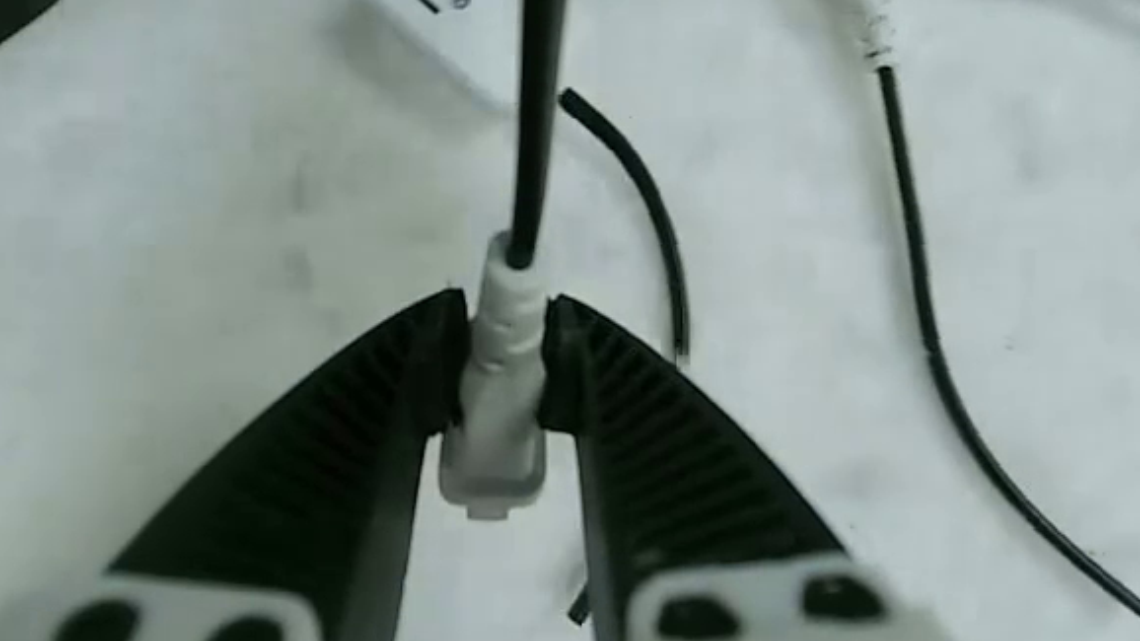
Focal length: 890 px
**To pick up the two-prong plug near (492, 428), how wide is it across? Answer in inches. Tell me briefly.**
Measured across, the two-prong plug near (492, 428) comes to 0.5 inches.

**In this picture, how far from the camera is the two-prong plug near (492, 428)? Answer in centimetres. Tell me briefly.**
Relative to the camera, the two-prong plug near (492, 428) sits at a depth of 13.0 centimetres.

